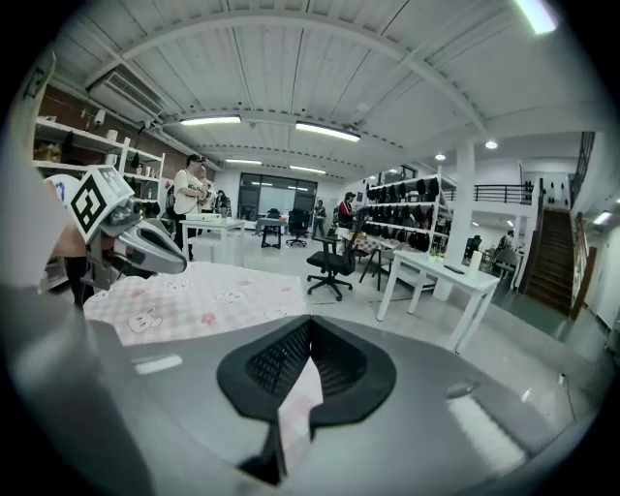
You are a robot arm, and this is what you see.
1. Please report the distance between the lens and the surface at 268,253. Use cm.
Approx. 319.4 cm.
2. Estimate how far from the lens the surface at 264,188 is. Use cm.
Approx. 475.9 cm.
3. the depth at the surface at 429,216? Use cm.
Approx. 175.8 cm.
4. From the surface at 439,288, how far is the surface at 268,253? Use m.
Approx. 3.356 m.
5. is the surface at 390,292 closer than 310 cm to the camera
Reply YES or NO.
YES.
